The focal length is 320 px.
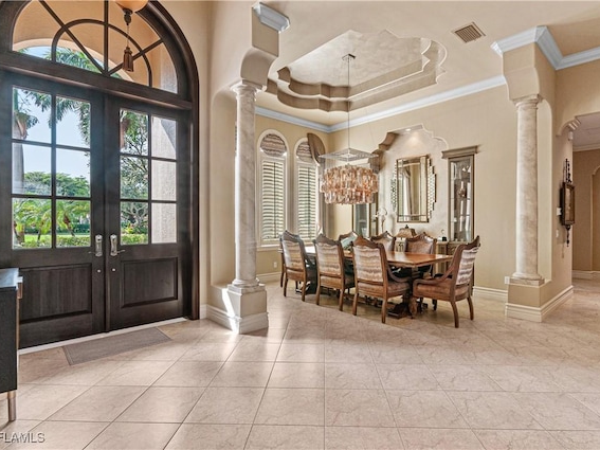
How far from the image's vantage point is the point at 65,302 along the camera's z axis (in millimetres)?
3288

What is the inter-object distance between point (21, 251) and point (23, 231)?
19 cm

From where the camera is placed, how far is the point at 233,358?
292 centimetres

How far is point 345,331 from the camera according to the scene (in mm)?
3581

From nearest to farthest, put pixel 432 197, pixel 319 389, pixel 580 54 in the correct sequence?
pixel 319 389
pixel 580 54
pixel 432 197

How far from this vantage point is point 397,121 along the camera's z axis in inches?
248

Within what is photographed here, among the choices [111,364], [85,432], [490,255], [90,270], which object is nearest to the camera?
[85,432]

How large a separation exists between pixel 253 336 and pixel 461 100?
16.4 ft

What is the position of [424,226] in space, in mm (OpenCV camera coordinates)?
(2408, 21, 6124)

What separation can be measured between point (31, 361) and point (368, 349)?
9.83 ft

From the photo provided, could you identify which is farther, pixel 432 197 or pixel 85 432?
pixel 432 197

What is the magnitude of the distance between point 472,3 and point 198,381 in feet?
14.3

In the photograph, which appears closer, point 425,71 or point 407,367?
point 407,367

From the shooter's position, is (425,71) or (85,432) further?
(425,71)

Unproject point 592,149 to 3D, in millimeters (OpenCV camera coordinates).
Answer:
(6573, -1688, 7040)

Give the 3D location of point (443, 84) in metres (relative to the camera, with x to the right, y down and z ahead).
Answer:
(2.33, -2.27, 5.13)

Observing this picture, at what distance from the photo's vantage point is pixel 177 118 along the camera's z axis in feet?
13.1

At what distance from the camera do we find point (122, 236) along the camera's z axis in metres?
3.62

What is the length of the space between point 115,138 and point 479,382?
4.15 metres

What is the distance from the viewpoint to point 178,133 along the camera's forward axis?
401cm

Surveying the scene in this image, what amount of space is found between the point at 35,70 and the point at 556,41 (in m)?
5.70

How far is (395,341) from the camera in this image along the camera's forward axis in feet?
10.8

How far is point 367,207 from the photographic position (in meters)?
7.00
